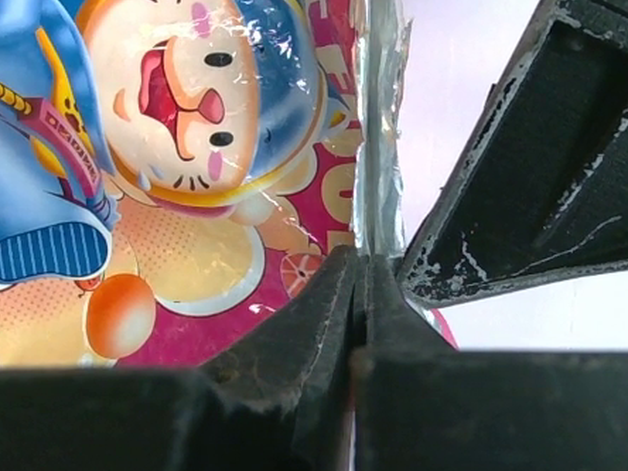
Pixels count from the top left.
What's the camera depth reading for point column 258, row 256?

About 180mm

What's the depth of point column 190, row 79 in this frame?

About 179mm

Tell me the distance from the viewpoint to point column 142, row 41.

About 180mm

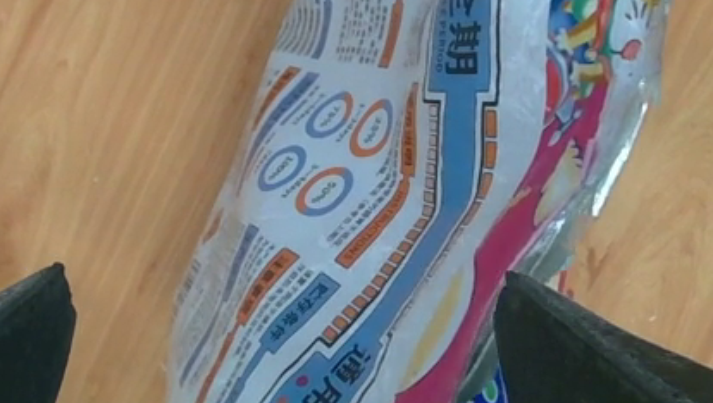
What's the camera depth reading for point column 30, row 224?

About 466mm

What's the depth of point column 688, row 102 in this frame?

About 448mm

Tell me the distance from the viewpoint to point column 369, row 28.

About 308mm

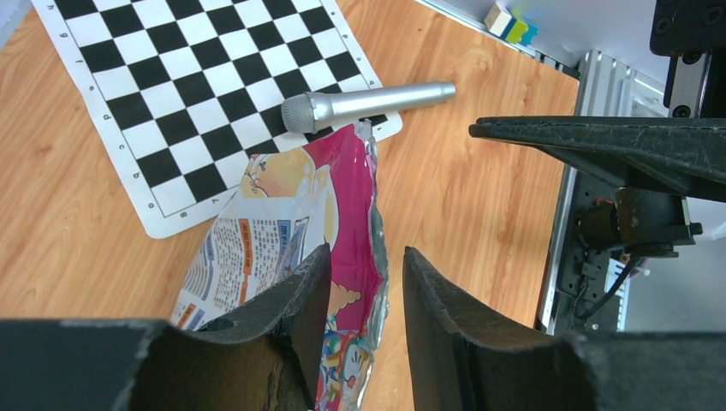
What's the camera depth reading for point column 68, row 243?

About 381mm

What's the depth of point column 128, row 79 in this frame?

About 427mm

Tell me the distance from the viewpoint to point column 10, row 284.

About 362mm

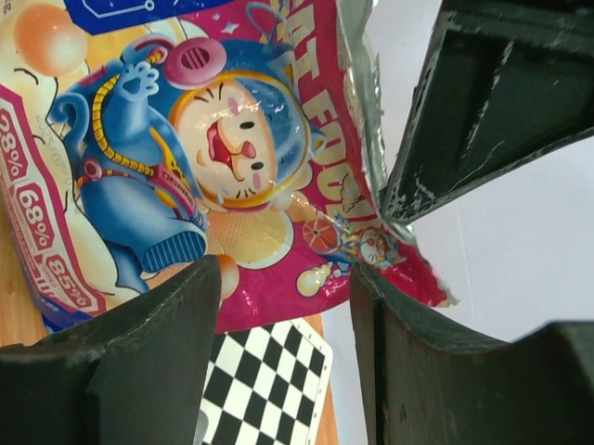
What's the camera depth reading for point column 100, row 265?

About 239mm

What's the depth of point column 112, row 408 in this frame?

About 66mm

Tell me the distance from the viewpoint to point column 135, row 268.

About 234mm

